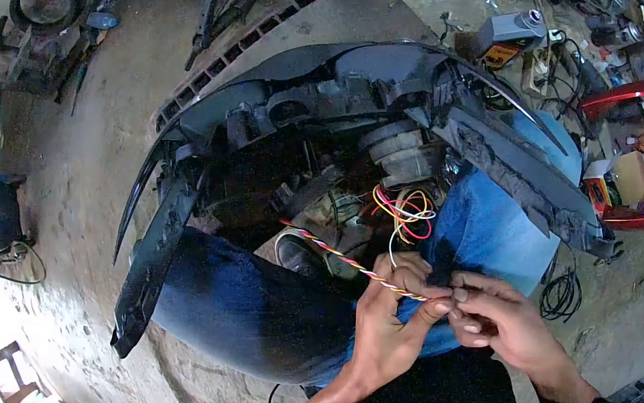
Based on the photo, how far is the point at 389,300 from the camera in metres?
0.244

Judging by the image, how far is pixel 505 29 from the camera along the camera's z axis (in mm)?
408

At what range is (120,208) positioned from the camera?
0.731m

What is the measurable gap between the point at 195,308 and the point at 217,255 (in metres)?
0.066

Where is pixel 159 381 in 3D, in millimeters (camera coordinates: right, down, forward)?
(-656, 670, 828)

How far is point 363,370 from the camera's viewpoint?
0.831ft

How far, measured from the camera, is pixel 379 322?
24.0 cm

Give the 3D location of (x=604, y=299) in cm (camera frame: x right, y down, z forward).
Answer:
(95.3, 32.4, 58.8)

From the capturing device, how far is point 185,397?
81.3 centimetres

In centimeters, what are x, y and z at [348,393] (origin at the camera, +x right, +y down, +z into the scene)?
(2.3, 20.9, 26.6)

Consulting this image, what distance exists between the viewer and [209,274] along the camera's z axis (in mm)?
298

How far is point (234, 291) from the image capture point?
305mm

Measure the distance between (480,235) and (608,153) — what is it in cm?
76.8

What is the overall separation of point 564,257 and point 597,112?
45.3cm

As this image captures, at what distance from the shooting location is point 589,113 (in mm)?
521
